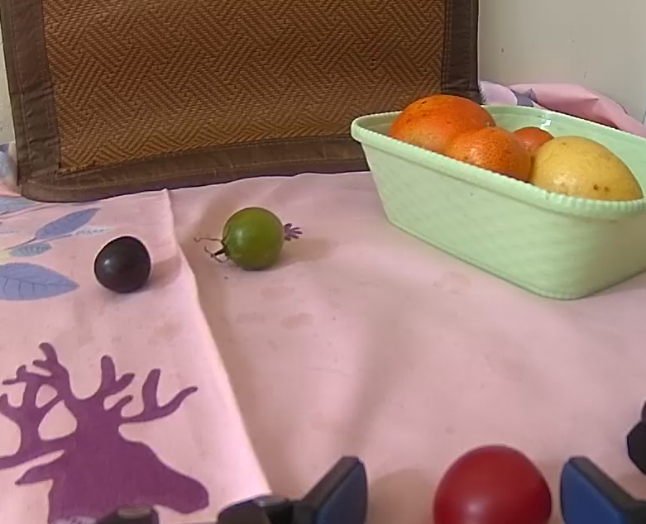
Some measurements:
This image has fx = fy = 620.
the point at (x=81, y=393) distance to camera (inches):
8.0
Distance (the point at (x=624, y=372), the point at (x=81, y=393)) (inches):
8.0
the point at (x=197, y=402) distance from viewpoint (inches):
7.8
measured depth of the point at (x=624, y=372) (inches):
8.4
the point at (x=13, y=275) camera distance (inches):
11.2
